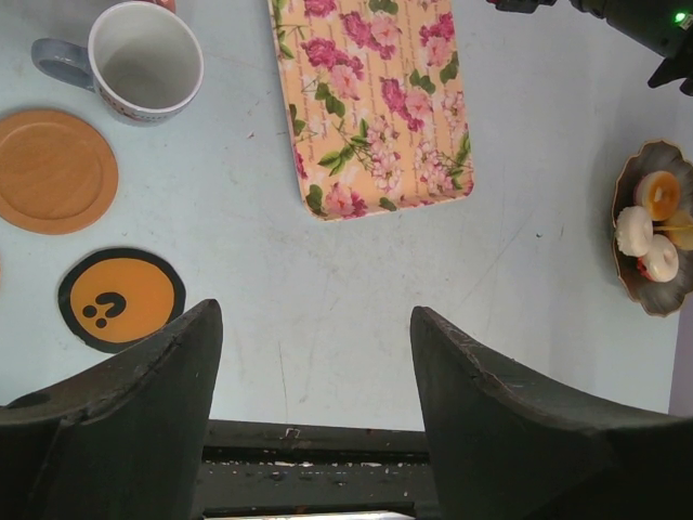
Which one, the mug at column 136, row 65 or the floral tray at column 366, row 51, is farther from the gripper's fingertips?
The floral tray.
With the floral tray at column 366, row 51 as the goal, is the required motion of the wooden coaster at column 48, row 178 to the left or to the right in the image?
Right.
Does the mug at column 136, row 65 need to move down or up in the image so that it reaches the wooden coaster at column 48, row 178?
Down.
